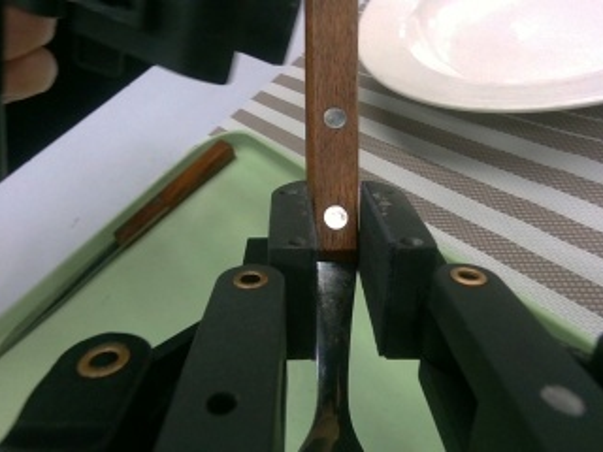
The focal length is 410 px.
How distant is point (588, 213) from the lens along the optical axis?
17.4 centimetres

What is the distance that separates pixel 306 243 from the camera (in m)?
0.08

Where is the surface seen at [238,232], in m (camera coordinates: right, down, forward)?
(-0.037, 0.004, 0.242)

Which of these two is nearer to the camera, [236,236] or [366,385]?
[366,385]

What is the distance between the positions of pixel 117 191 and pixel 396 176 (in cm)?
22.1

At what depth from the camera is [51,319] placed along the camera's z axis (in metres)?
0.26

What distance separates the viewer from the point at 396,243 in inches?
3.08

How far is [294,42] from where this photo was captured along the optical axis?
35.9 centimetres

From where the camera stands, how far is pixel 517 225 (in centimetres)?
18.3

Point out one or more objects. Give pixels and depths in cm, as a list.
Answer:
- pale green plastic tray (189, 283): 23.3 cm

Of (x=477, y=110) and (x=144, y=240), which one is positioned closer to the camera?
(x=477, y=110)

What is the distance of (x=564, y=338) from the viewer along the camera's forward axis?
136 millimetres

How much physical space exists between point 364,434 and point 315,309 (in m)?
0.10

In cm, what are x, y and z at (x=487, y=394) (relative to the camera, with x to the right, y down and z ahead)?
(2.5, 2.3, 5.5)

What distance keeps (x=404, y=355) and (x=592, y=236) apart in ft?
0.43

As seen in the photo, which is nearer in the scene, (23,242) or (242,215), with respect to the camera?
(242,215)

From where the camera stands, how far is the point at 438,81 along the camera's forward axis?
21.4 cm

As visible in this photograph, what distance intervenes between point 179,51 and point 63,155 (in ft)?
1.21
